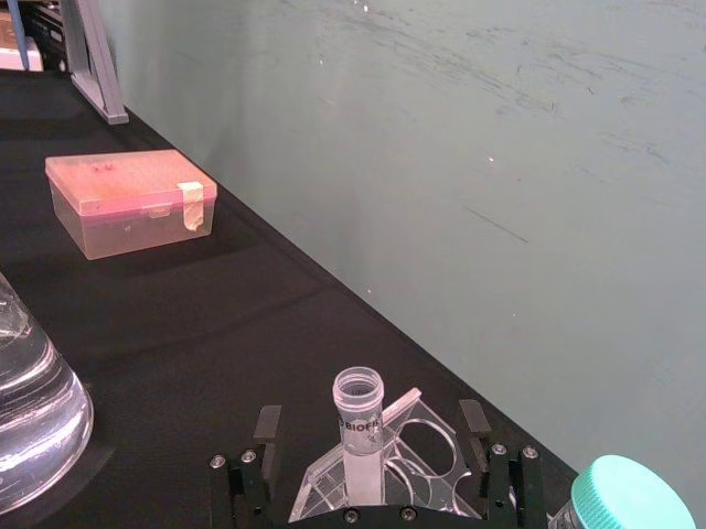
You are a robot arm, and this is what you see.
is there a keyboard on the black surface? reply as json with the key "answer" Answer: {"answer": "no"}
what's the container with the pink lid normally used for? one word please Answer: storage
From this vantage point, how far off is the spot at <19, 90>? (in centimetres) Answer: 58.1cm
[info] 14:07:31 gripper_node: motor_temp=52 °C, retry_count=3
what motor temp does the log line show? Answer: 52 °C
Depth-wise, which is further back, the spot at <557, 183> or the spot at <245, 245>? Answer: the spot at <557, 183>
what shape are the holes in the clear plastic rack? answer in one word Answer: round
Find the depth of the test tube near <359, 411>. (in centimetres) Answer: 15.2cm
